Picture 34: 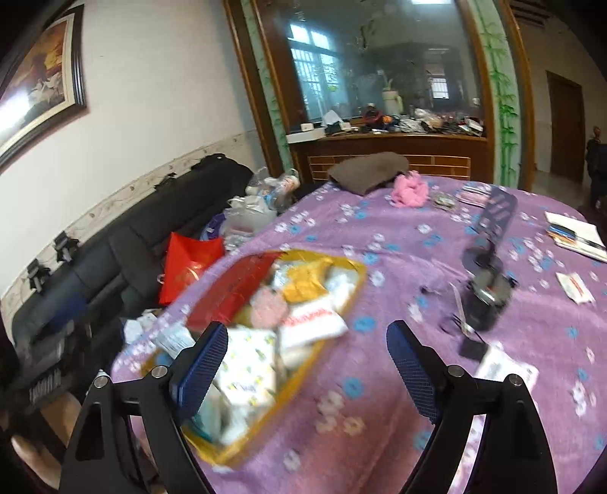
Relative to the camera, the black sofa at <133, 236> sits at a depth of 922mm.
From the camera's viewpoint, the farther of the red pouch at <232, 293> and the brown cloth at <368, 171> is the brown cloth.
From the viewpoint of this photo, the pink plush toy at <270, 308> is 269mm away.
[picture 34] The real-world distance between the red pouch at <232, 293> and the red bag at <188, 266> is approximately 631mm.
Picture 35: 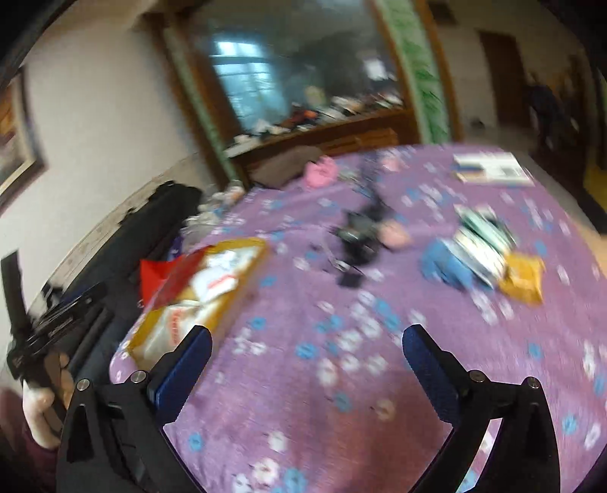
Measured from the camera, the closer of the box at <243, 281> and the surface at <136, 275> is the box at <243, 281>.
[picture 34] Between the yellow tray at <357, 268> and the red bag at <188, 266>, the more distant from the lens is the red bag.
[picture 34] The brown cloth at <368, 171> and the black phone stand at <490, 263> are 401mm apart.
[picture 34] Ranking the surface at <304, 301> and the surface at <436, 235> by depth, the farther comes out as the surface at <436, 235>.
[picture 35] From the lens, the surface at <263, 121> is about 1303mm away.
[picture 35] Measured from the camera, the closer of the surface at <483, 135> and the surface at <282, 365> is the surface at <282, 365>.
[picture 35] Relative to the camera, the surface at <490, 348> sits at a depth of 163mm.
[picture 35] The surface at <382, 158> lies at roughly 611mm from the camera.
